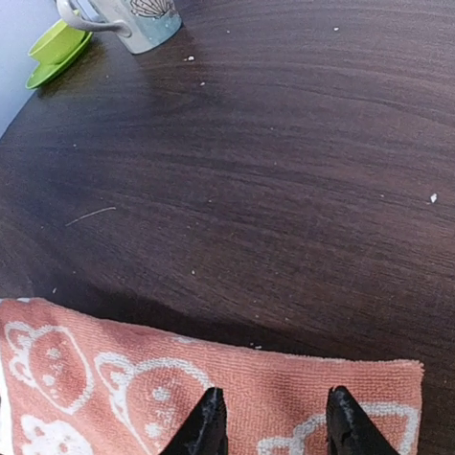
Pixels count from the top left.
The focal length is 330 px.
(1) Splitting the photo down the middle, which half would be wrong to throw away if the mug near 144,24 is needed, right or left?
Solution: left
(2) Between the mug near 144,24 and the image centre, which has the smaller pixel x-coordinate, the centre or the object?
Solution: the object
